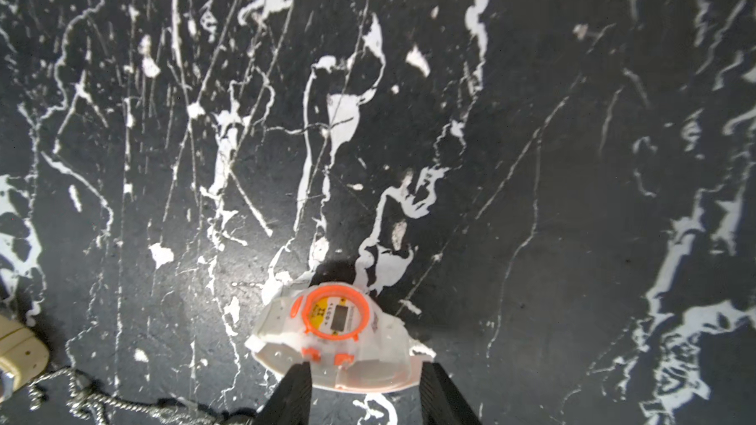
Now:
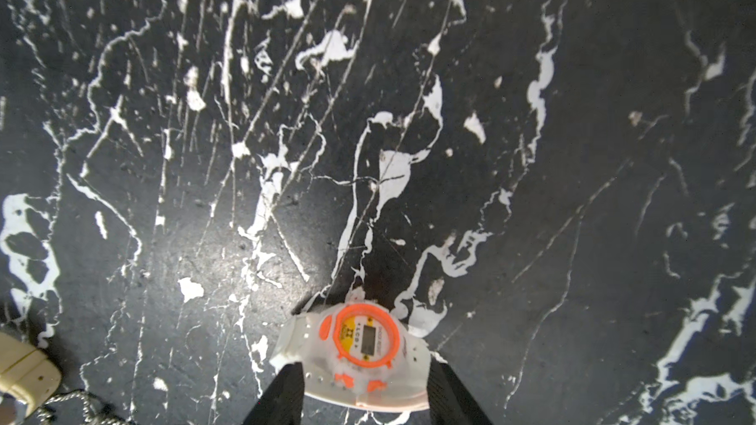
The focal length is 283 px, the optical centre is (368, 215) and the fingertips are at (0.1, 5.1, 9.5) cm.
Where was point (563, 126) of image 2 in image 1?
[506, 49]
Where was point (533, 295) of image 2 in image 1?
[500, 230]
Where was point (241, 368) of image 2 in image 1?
[216, 332]
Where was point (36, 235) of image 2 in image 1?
[18, 215]
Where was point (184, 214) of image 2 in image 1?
[149, 180]
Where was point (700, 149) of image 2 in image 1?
[655, 55]
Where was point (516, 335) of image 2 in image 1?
[488, 275]
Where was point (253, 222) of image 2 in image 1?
[213, 181]
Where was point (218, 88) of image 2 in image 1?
[169, 53]
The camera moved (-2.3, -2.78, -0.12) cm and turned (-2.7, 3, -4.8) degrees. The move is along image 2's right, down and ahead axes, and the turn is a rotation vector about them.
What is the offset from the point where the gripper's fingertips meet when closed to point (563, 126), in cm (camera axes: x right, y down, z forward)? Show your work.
Match in image 1: (506, 49)
Lens distortion: small
With the camera's turn undone = (506, 49) rotated by (2.7, -3, 4.8) degrees = (506, 47)
Shift in y = 47 - 126 = -79 px
Pixels from centre = 47 - 215 = -168 px
Depth = (focal length · move down - pixels from centre · move ahead) / shift = (283 · (-2.78) - (-168) · (-0.12)) / (-79) = (-786.74 - 20.16) / (-79) = -806.9 / (-79) = 10.2 cm
Right of the camera ≈ 7.0 cm
Down from the camera ≈ -3.0 cm
Offset = (right, down, depth) - fingertips = (7.0, -3.0, 10.2) - (0.1, 5.1, 9.5) = (6.9, -8.1, 0.7) cm
Between the fingers? no
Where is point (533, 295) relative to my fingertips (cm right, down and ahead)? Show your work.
Match in image 1: (500, 230)
Lens distortion: small
With the camera's turn undone = (500, 230) rotated by (2.7, -3, 4.8) degrees = (481, 227)
Shift in y = 227 - 295 = -68 px
Pixels from centre = 227 - 215 = 12 px
Depth = (focal length · move down - pixels from centre · move ahead) / shift = (283 · (-2.78) - 12 · (-0.12)) / (-68) = (-786.74 - (-1.44)) / (-68) = -785.3 / (-68) = 11.5 cm
Right of the camera ≈ 6.7 cm
Down from the camera ≈ 3.0 cm
Offset = (right, down, depth) - fingertips = (6.7, 3.0, 11.5) - (0.1, 5.1, 9.5) = (6.6, -2.1, 2.0) cm
Between the fingers? no
